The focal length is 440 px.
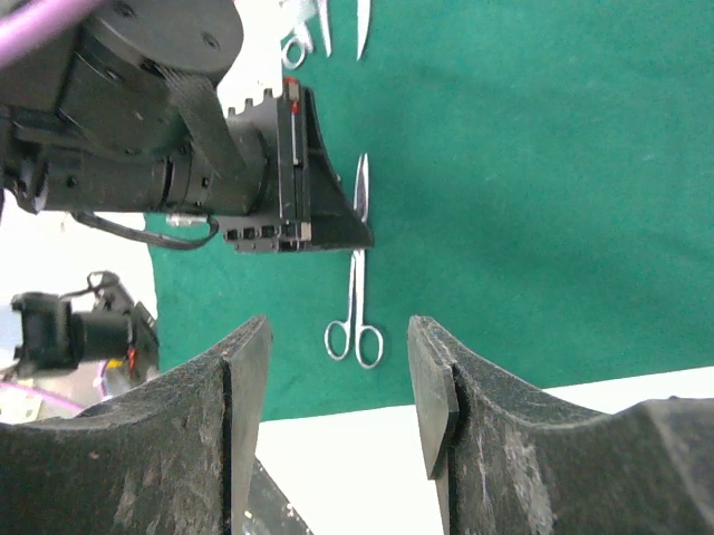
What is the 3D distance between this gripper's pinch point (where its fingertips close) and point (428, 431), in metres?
0.051

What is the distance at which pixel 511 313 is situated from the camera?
0.879 ft

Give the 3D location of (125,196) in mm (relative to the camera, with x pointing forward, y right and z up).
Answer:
(199, -107, 33)

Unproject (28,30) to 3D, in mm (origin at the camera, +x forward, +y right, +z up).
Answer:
(119, -90, 65)

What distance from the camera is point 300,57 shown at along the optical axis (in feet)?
1.257

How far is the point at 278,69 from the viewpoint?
403 mm

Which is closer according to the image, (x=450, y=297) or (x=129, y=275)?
(x=450, y=297)

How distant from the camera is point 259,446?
0.405m

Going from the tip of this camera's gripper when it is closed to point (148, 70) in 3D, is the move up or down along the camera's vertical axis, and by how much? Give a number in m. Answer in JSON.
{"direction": "up", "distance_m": 0.080}

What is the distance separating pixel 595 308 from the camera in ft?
0.789

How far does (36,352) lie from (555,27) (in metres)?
0.528

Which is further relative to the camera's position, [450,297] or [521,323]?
[450,297]

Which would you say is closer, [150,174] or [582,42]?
[150,174]

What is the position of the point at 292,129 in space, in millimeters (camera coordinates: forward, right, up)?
(248, -37, 79)

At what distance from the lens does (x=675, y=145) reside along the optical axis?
221 mm

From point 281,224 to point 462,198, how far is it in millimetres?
123

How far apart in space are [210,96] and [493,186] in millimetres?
187

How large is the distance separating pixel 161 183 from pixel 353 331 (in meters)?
0.182

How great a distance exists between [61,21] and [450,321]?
246 mm

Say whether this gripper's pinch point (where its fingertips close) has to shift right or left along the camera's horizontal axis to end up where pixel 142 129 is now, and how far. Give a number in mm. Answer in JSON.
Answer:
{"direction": "left", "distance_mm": 72}

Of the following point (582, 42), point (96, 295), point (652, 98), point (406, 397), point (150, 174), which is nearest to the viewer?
point (150, 174)

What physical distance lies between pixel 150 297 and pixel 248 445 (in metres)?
0.476

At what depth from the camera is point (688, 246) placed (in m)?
0.216

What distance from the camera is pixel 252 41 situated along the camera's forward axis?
1.398 feet

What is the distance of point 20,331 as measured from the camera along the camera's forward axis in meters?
0.426

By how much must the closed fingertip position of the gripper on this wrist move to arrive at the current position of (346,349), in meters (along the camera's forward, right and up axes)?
(0.192, -0.003, -0.044)

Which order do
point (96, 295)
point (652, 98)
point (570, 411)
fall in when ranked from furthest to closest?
point (96, 295) > point (652, 98) > point (570, 411)
